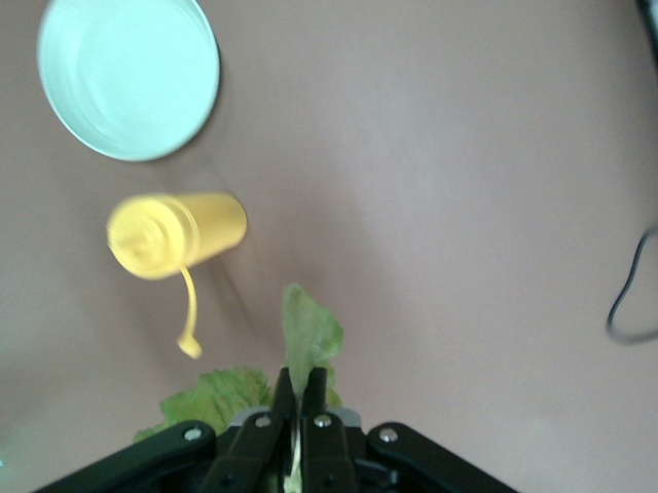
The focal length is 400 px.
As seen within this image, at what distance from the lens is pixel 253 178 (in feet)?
1.485

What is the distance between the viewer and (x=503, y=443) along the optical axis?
47.8cm

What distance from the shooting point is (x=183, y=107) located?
1.436 ft

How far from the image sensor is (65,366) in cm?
50.9

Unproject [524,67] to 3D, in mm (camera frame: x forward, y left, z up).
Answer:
(412, -202, 190)

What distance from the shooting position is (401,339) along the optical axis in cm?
46.8

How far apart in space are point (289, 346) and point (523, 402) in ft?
1.389

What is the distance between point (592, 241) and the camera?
17.10 inches

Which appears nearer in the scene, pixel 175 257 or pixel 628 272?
pixel 175 257

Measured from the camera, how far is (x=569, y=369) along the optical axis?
0.458m

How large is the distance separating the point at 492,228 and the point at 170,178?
1.221 ft

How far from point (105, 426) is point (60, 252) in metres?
0.236

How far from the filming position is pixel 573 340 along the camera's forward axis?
0.453m

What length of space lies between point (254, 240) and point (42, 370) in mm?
335

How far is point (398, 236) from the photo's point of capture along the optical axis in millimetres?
450

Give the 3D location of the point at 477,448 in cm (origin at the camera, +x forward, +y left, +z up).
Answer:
(48.2, -17.8, -24.5)

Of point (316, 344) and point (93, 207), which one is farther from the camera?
point (93, 207)

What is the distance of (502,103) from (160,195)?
39.5 centimetres

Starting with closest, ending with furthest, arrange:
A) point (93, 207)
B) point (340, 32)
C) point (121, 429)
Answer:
point (340, 32) < point (93, 207) < point (121, 429)

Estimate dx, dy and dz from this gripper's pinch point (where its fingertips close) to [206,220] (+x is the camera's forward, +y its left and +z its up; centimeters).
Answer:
(18.5, 9.9, 8.4)

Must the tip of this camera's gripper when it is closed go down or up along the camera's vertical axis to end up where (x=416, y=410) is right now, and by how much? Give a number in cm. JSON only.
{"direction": "down", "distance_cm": 13.7}

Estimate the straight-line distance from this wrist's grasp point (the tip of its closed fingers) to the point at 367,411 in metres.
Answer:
0.355

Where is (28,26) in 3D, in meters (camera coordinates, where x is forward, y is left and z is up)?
(0.447, 0.343, 0.251)

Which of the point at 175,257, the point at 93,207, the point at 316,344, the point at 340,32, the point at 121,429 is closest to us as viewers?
the point at 316,344

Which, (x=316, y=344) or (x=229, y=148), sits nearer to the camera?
(x=316, y=344)

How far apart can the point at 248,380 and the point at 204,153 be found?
0.344 metres

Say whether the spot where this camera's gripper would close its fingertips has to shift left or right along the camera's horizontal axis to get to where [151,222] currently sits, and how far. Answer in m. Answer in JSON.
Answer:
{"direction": "left", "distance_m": 0.123}
